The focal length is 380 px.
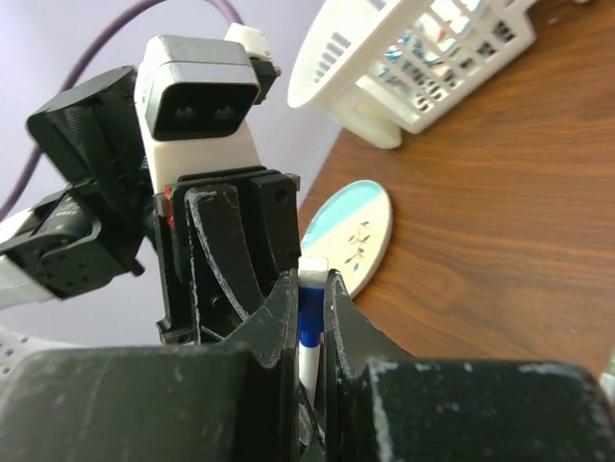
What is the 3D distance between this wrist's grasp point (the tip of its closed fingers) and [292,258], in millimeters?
46

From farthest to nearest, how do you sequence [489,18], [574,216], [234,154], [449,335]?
[489,18] > [449,335] > [574,216] > [234,154]

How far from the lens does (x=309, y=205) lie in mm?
717

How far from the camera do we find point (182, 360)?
0.03m

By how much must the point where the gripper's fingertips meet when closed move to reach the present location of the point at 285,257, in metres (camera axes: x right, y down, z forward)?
(-0.013, -0.008, 0.042)

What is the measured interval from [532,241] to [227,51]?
0.28 m

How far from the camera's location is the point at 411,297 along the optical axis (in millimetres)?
398

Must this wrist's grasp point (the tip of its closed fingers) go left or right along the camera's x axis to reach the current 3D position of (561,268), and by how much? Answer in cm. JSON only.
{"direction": "right", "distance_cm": 18.9}

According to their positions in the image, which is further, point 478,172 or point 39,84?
point 39,84

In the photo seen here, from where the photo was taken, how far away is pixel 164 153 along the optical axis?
0.563ft

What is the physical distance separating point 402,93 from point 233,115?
0.38 m

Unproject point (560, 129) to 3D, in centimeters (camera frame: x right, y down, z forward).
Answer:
(22.3, -9.8, 34.0)

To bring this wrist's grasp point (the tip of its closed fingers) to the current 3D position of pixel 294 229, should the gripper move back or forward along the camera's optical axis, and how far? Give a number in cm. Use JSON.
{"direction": "forward", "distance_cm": 4.6}

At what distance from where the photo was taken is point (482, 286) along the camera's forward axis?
1.097 ft

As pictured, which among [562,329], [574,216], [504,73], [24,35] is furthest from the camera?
[24,35]

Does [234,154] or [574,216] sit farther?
[574,216]

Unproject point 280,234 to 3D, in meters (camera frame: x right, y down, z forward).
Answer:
(-0.018, -0.001, 0.190)

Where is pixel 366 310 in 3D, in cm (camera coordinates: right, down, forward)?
(6.1, 8.7, 44.7)

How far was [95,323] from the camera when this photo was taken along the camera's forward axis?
65.5cm

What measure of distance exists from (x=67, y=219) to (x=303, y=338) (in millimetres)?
200

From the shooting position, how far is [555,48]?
1.272 ft

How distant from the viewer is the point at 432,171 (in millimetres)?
463

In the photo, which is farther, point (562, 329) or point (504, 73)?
point (504, 73)

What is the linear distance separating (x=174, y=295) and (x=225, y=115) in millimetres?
98

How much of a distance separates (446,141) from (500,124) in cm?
7.2

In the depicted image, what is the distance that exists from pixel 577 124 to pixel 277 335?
0.36 m

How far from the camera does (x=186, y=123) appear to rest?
0.16m
